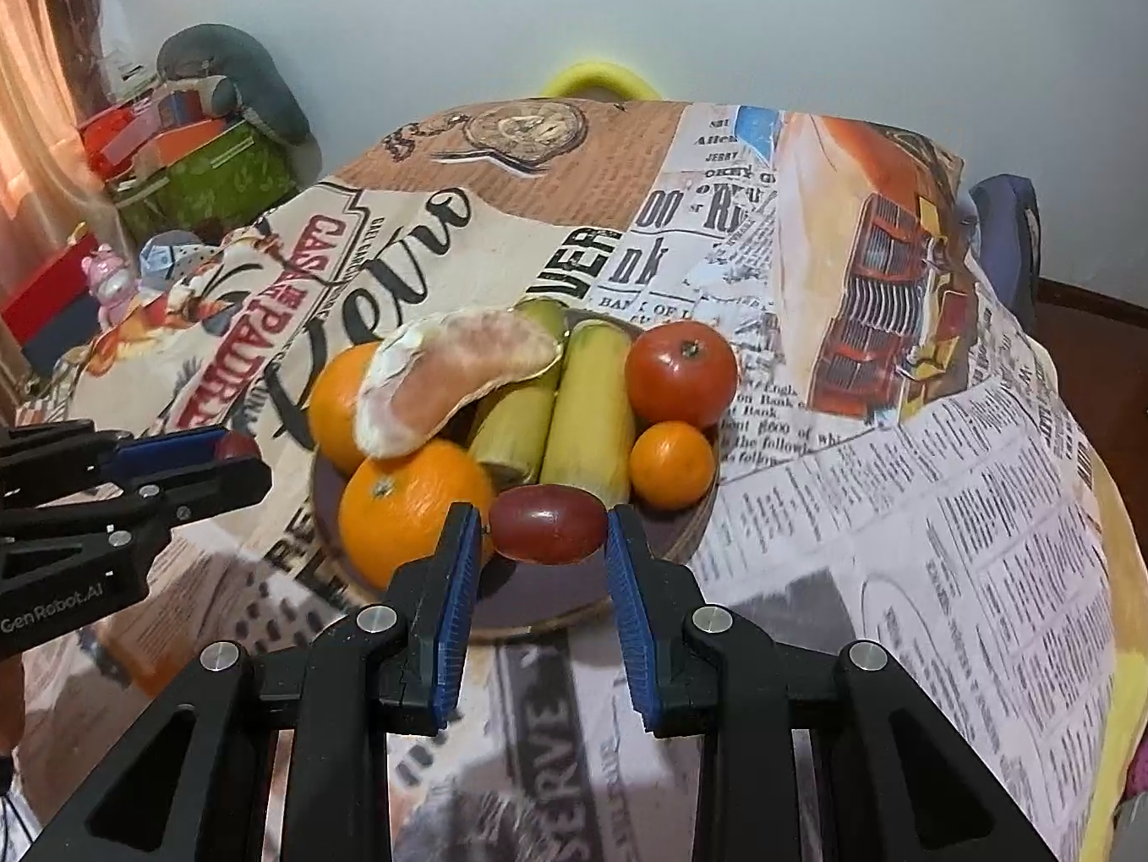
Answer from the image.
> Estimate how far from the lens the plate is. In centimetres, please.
About 19.0 centimeters.
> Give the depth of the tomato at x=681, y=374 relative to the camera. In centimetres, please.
The tomato at x=681, y=374 sits about 20.4 centimeters away.
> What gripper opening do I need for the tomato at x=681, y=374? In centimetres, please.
I'd put it at 4.9 centimeters.
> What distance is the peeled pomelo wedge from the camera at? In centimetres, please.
I'd estimate 20.9 centimeters.
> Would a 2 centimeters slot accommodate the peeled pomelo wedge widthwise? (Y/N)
N
